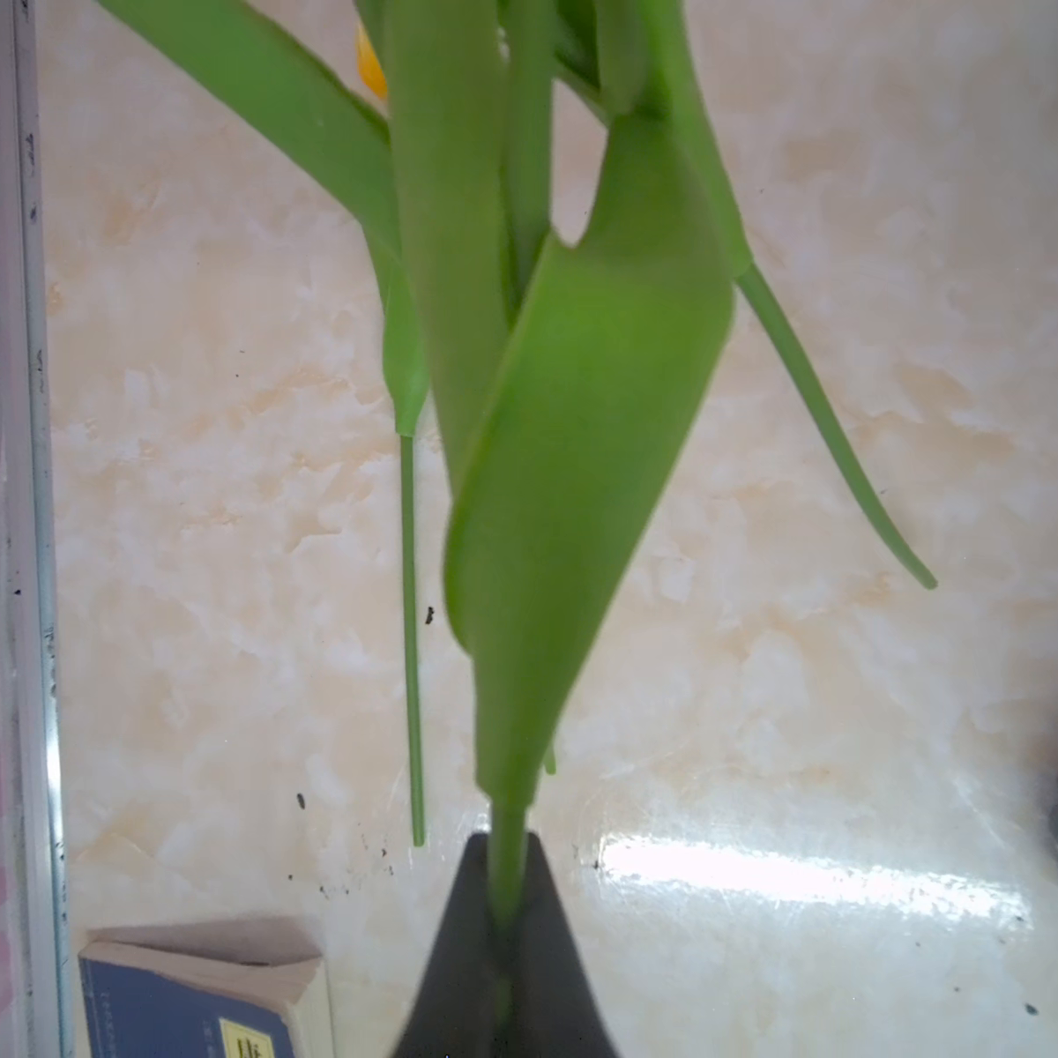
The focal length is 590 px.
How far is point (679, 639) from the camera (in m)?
0.243
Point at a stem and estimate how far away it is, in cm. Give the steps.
Position in the image: (406, 443)
Edge pixels: (405, 435), (418, 846)
Span in the image = √((418 − 405)² + (846 − 435)²) = 411 px
Real span ≈ 17.2 cm
Distance from the camera = focal length × real span ÷ span in the image = 590 × 17.2 ÷ 411 = 24.7 cm
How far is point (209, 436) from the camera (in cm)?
26.8
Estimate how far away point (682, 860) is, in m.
0.251
